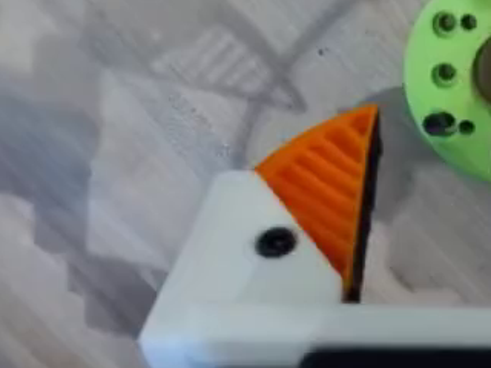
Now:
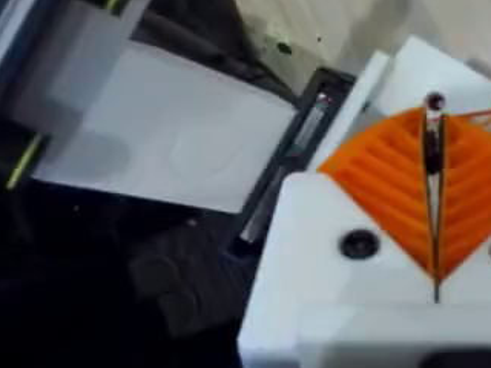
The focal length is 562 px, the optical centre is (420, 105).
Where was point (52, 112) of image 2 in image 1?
out of view
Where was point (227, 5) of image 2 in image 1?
out of view
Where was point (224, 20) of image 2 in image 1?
out of view
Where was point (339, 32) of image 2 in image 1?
out of view
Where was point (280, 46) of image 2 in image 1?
out of view
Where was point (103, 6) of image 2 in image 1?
out of view
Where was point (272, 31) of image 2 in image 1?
out of view
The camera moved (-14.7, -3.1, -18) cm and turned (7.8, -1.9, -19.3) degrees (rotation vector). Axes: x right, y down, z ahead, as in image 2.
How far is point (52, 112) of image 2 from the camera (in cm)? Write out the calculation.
Match in image 1: out of view, so can't triangulate
Depth by eye ≈ 18.8 cm
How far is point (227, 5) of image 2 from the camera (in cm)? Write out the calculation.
Match in image 1: out of view, so can't triangulate
Depth by eye ≈ 47.5 cm
